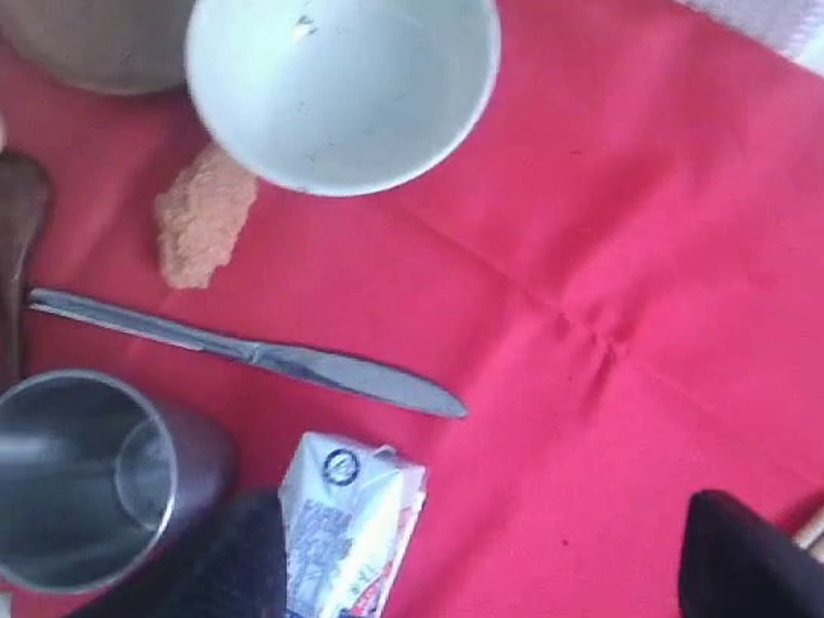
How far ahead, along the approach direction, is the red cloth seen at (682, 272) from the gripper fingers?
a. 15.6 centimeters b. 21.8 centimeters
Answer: b
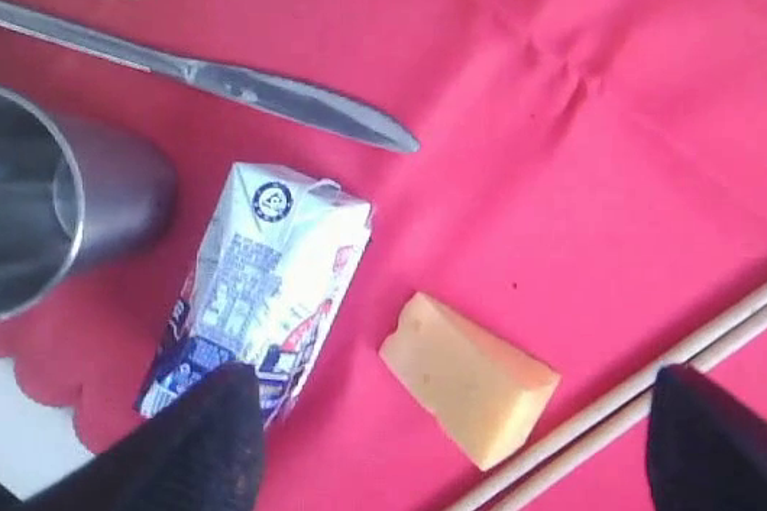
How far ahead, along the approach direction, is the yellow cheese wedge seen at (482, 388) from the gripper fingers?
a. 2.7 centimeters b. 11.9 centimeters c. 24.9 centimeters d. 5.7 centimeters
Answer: b
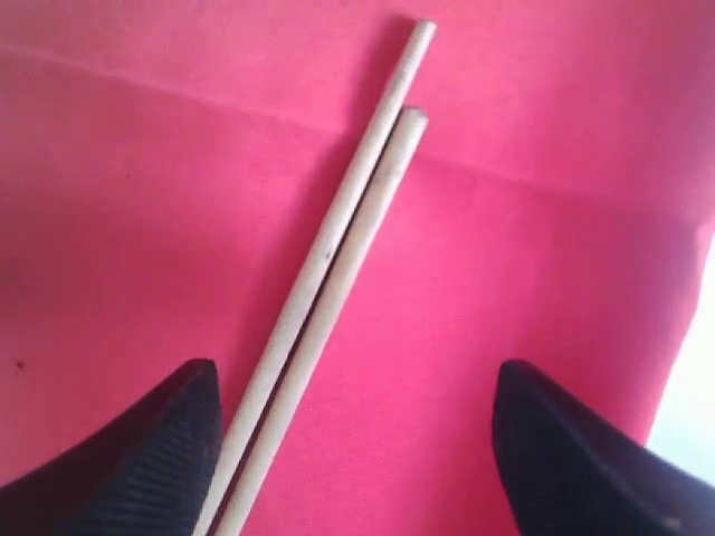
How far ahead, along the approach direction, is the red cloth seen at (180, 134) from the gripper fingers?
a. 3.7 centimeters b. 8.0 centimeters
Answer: a
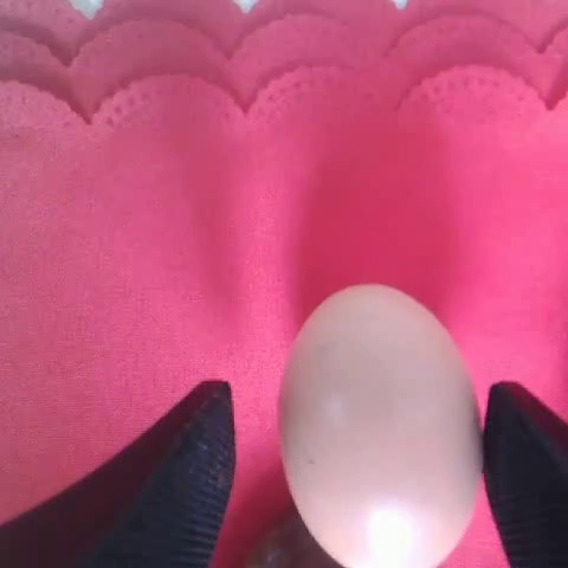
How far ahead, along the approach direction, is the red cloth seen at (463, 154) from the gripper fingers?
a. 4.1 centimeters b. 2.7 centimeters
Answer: a
